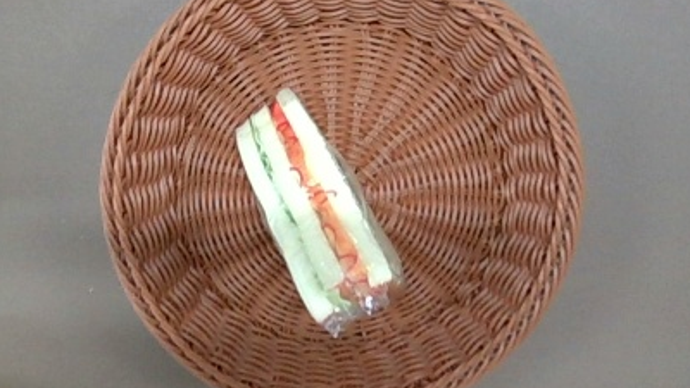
[request] From the basket located at 181,309, in which camera directions and by how much does the sandwich located at 318,225 lie? Left/right, up/down, forward/back please. In cm, please. Positive means left and up and forward.
[reply] (-8.9, 5.1, -8.3)
[request] In terms of width, is the basket located at 181,309 larger than 20 cm? Return a boolean.
[reply] true
